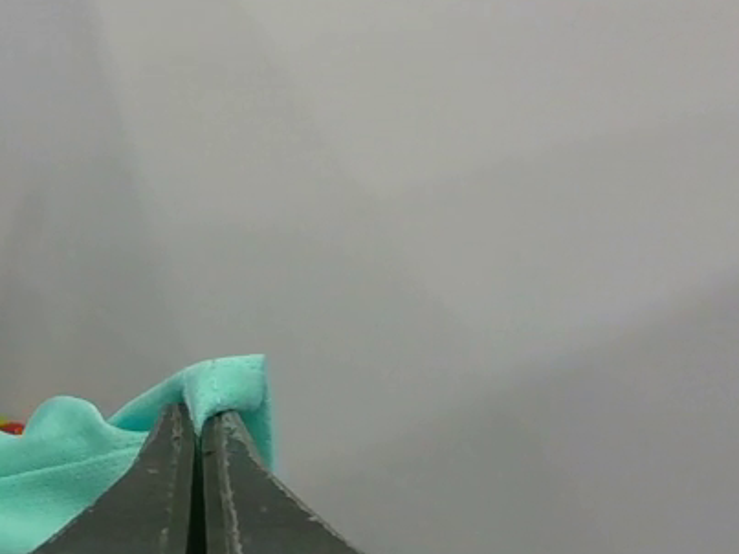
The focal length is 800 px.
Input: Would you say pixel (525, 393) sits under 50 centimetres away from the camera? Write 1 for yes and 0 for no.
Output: 0
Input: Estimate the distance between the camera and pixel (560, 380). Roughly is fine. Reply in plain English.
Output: The distance from the camera to pixel (560, 380) comes out to 82 centimetres.
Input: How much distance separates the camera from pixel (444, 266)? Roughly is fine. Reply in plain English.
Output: The estimated depth of pixel (444, 266) from the camera is 83 centimetres.
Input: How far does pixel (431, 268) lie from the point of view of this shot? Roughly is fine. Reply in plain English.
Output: By my estimate, pixel (431, 268) is 84 centimetres from the camera.
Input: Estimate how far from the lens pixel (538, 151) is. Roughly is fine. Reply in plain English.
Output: The camera sees pixel (538, 151) at a depth of 79 centimetres.
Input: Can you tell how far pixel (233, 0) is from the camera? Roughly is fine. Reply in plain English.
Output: The distance from the camera to pixel (233, 0) is 86 centimetres.
